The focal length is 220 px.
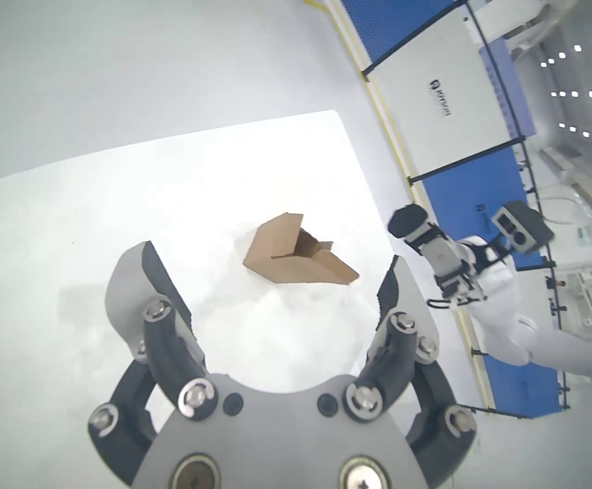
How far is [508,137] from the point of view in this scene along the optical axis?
204.4 cm

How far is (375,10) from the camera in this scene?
2.238m

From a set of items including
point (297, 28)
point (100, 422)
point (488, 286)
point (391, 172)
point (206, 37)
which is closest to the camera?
point (100, 422)

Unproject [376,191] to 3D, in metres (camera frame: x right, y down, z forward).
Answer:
(0.945, -0.578, 2.222)

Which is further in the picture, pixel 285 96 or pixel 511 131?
pixel 511 131

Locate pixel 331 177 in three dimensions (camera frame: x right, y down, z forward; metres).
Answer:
(0.133, -0.196, 0.605)

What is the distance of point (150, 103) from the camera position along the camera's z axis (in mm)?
920

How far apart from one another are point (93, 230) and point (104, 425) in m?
0.253

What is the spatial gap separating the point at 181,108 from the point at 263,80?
2.337 ft

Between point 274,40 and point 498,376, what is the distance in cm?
520.9

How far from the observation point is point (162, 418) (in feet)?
0.829

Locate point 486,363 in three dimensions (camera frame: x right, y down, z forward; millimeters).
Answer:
(3206, 1810, 3250)

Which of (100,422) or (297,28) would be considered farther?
(297,28)

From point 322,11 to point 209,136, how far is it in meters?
3.151

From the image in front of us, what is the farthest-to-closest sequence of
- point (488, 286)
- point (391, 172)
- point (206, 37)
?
point (391, 172) > point (206, 37) > point (488, 286)

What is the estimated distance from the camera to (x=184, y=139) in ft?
1.105

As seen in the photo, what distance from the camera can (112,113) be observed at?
818 millimetres

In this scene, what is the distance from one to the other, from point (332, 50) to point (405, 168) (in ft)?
5.283

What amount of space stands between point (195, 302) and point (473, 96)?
124.70 inches

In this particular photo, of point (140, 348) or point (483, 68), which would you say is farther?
point (483, 68)

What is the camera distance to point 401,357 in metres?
0.071

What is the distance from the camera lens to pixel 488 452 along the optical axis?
34.5cm

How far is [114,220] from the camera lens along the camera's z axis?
0.259 metres
